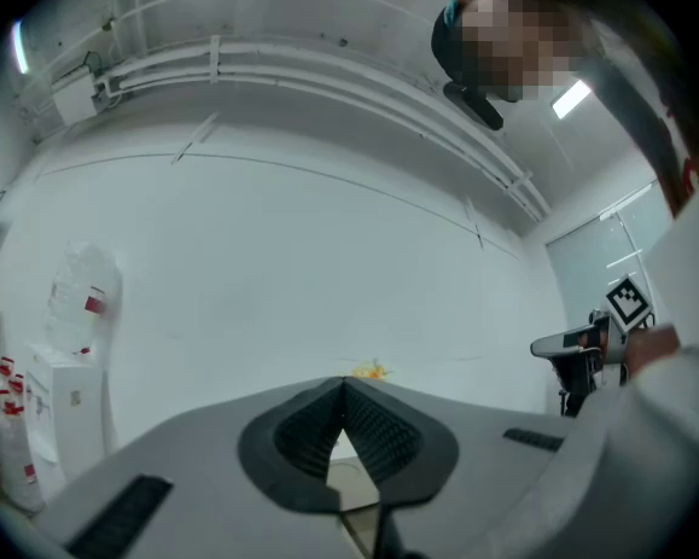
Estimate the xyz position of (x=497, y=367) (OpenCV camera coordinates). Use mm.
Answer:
(1077, 615, 1027)

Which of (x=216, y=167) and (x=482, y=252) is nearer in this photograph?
(x=216, y=167)

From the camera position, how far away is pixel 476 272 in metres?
1.253

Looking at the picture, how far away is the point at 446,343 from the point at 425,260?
1.659 feet

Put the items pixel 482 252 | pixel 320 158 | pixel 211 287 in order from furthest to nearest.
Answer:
pixel 482 252, pixel 320 158, pixel 211 287

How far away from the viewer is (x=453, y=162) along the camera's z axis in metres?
1.786

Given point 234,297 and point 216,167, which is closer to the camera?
point 234,297

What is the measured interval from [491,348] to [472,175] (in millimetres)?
2037

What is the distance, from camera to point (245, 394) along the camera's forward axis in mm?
538

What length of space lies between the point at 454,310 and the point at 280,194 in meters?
1.206

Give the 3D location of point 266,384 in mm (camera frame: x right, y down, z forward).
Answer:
(-310, 394, 579)

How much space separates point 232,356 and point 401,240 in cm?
103.6

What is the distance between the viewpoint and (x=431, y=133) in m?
1.164

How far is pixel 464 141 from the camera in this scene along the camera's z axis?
118.1 cm

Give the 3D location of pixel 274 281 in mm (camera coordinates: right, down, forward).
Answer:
(-315, 8, 730)

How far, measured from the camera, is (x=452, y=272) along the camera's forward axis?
113.8cm

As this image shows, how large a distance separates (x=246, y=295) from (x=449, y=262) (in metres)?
1.216

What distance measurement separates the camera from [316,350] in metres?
0.692

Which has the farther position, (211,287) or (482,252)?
(482,252)

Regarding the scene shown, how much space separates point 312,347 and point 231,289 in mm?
408

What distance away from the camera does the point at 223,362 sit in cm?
55.1

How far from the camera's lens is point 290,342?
2.193ft

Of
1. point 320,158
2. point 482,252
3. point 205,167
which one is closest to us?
point 205,167
